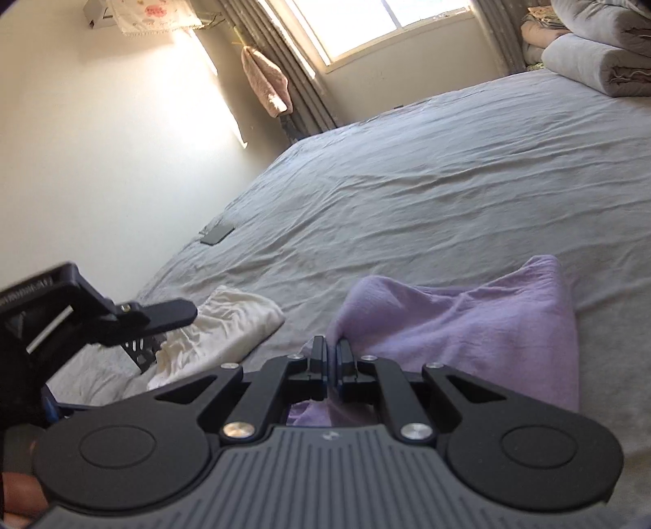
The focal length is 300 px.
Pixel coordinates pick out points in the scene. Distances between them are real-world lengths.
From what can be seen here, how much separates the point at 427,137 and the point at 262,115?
83.86 inches

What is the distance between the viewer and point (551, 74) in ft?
2.45

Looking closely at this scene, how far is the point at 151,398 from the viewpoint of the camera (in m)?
0.06

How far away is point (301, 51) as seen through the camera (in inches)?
81.60

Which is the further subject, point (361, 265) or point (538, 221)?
point (361, 265)

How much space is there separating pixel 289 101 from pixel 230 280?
2168 millimetres

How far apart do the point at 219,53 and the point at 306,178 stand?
210.0 centimetres

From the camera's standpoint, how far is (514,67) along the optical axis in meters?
1.52

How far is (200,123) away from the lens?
6.021ft

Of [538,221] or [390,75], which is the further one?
[390,75]

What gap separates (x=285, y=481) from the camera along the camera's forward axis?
4.3 centimetres

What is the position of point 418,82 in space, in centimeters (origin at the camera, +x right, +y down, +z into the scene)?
(72.6, -150.7, 200.8)

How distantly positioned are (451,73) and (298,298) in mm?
2393

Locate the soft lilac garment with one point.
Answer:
(467, 326)

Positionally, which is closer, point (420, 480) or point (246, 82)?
point (420, 480)

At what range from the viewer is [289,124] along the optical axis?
2400 millimetres

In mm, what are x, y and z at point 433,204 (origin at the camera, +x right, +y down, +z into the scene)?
(145, -91, 390)

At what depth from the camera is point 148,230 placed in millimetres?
1457
